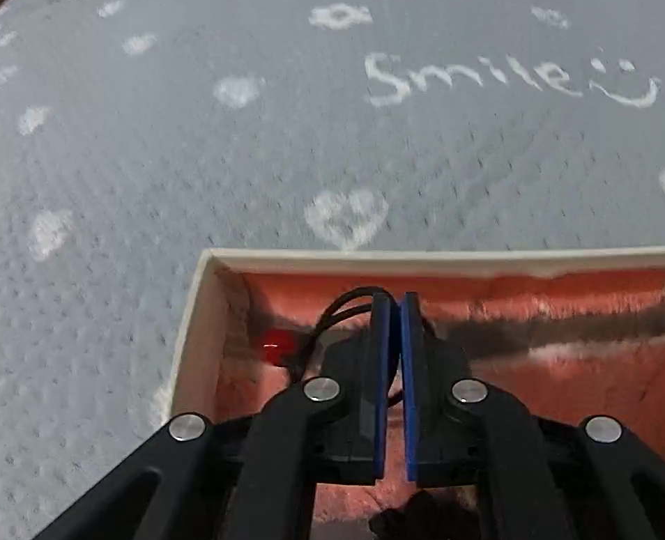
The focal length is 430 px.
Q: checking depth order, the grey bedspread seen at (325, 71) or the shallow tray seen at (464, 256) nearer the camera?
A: the shallow tray
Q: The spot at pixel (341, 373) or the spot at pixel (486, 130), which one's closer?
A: the spot at pixel (341, 373)
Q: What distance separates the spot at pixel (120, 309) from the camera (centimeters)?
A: approximately 20 centimetres
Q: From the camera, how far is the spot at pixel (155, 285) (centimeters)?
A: approximately 20 centimetres
